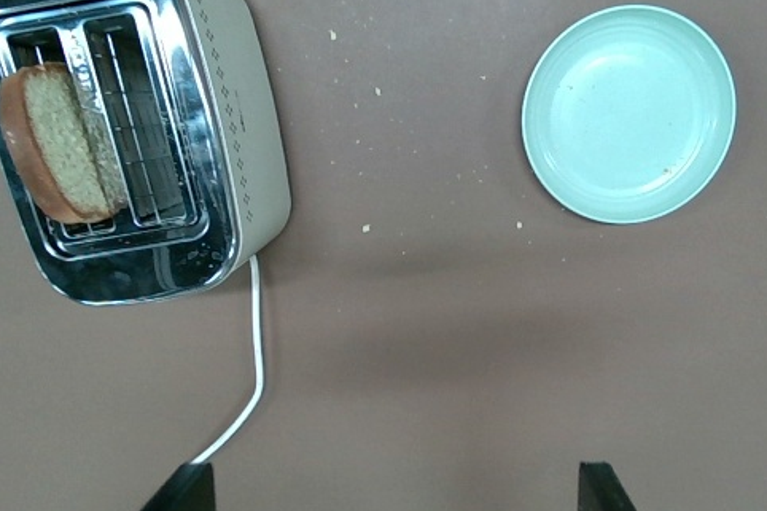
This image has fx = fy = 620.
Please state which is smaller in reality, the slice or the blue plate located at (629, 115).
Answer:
slice
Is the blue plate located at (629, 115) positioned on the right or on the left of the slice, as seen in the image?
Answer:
right
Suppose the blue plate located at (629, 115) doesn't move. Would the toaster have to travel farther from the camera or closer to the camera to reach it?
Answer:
farther
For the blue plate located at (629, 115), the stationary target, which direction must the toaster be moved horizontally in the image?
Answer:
right
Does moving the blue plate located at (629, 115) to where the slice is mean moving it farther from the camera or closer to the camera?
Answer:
closer
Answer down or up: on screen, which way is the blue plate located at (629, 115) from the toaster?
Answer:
down
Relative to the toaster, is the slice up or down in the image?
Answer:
down
